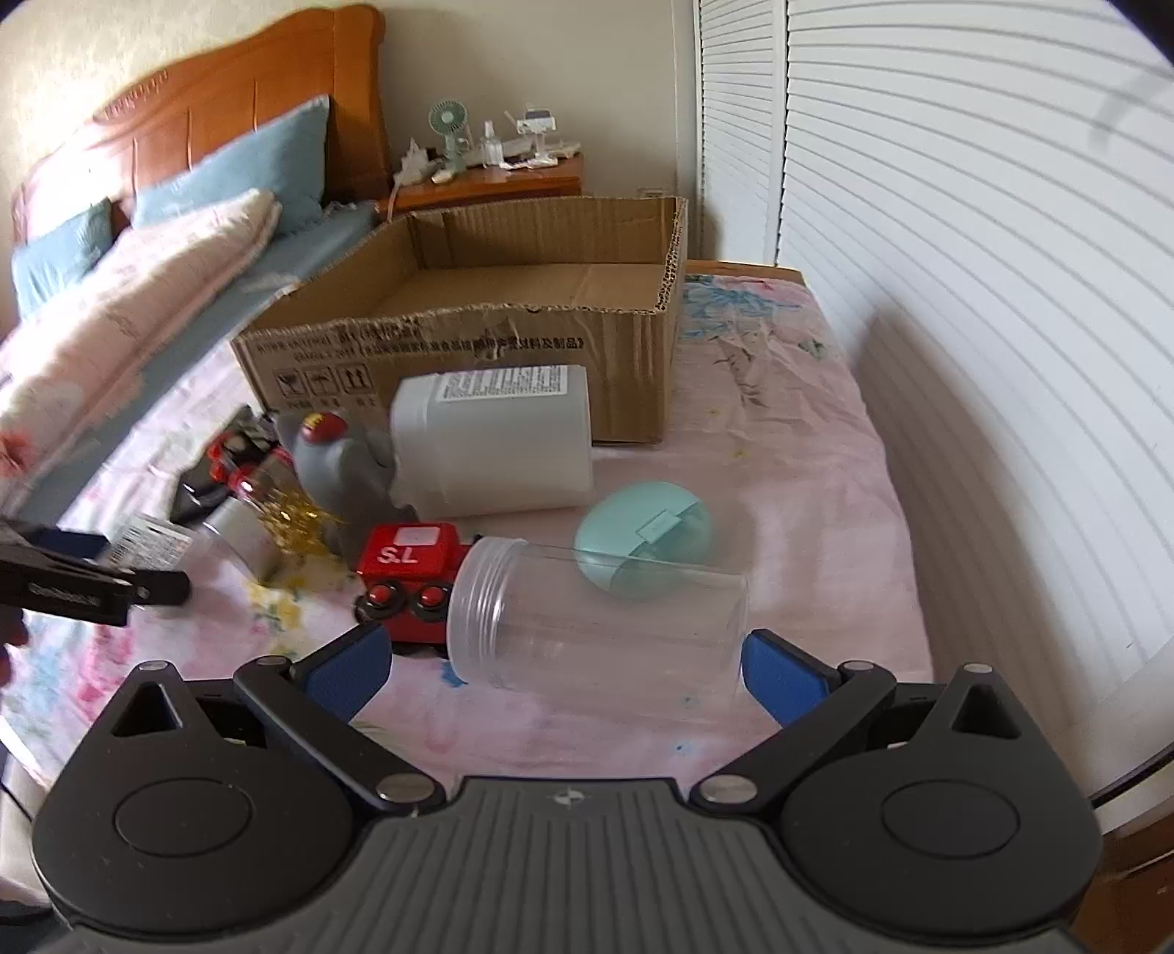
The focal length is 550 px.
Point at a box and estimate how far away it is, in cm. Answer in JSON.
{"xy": [577, 279], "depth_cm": 41.6}
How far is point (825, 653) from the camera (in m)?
0.19
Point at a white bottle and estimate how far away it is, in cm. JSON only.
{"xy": [503, 439], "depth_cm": 22.2}
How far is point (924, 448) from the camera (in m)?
0.41
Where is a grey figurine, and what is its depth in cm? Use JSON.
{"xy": [344, 461], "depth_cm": 19.7}
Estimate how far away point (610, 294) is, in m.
0.39
